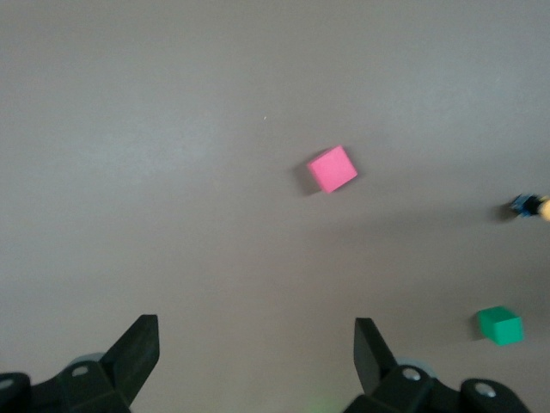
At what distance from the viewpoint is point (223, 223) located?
0.631 m

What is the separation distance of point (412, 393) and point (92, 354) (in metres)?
0.723

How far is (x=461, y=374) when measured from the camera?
69.3cm

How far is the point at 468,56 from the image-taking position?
600 millimetres

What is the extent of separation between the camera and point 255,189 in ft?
2.044

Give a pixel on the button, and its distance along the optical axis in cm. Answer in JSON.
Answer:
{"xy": [532, 208], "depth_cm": 59.2}

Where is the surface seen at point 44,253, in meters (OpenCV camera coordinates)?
(-0.445, 0.082, 0.629)

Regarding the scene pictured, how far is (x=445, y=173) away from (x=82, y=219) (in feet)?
2.266

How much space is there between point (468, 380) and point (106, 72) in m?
0.672

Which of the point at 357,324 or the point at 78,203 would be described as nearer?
the point at 357,324

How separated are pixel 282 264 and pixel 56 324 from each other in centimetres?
46.1

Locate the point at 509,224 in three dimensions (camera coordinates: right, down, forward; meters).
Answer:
(0.455, 0.027, 0.649)

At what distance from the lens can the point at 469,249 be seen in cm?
65.4

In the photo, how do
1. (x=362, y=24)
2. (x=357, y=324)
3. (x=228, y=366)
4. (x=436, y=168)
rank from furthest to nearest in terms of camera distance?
(x=228, y=366), (x=436, y=168), (x=362, y=24), (x=357, y=324)

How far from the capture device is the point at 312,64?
59.4cm

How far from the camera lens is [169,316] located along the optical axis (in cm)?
65.4

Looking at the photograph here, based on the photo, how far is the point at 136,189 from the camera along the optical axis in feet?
2.022

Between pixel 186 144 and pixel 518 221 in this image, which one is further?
pixel 518 221
